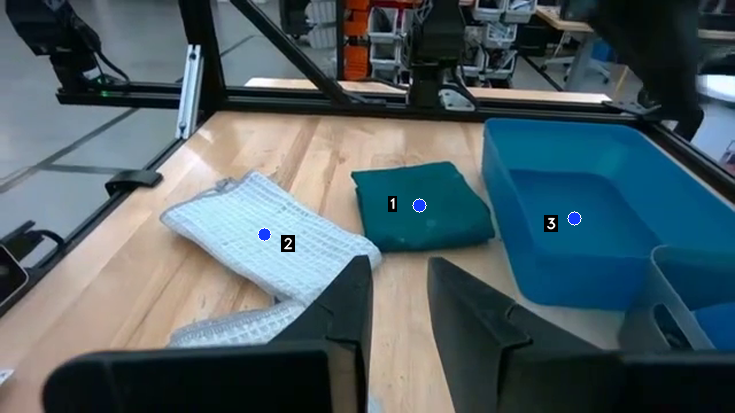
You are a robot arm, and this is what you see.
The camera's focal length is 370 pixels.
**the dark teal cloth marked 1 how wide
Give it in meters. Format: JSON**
{"answer_m": 0.129}

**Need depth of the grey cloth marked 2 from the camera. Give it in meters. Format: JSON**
{"answer_m": 0.354}

